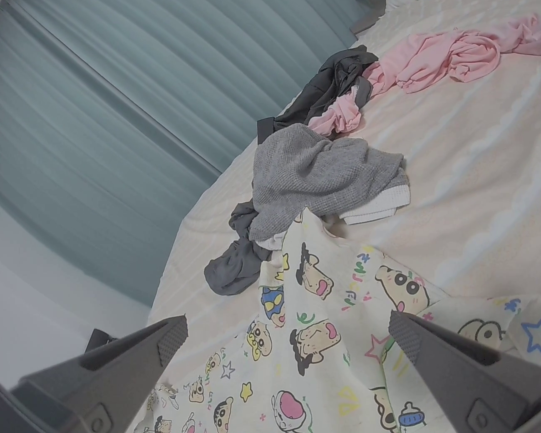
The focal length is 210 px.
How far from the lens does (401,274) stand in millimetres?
159

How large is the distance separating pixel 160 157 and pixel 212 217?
0.88m

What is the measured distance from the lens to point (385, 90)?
0.36 m

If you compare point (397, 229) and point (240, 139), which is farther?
point (240, 139)

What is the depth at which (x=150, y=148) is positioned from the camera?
130.3 cm

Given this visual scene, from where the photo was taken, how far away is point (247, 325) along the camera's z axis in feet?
0.94

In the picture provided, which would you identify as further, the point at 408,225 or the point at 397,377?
the point at 408,225

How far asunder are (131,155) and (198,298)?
4.266 feet

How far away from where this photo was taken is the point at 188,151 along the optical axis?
1.35 metres

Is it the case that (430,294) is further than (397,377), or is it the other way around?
(430,294)

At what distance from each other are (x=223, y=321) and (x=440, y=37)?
1.998 feet

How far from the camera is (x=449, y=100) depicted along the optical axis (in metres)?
0.22

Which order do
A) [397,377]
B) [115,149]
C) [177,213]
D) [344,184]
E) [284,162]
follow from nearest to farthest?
1. [397,377]
2. [344,184]
3. [284,162]
4. [115,149]
5. [177,213]

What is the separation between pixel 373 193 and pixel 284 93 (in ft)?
4.16

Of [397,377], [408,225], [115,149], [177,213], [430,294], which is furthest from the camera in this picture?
[177,213]

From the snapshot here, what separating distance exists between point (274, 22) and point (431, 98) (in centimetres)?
125.3

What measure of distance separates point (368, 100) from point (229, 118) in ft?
3.49

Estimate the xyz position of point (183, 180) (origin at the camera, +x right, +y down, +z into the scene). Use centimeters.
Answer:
(-61.3, -25.2, 144.9)

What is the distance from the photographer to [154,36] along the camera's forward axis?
947mm

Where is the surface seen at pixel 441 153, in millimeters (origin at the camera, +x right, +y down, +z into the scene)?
(192, -70, 194)

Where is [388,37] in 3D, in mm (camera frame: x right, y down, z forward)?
(381, -587, 511)

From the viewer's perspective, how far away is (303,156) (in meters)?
0.29

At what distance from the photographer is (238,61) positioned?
43.67 inches
